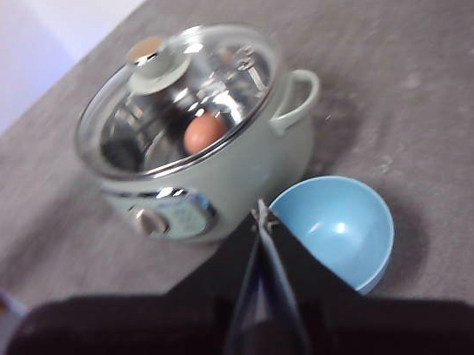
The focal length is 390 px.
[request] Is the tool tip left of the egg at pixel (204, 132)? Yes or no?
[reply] no
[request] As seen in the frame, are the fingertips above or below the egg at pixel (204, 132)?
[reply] below
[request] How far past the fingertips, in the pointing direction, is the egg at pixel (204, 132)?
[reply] 30.3 centimeters
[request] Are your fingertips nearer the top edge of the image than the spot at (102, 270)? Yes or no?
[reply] yes
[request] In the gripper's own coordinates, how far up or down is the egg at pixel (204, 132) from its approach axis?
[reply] 7.5 centimeters down
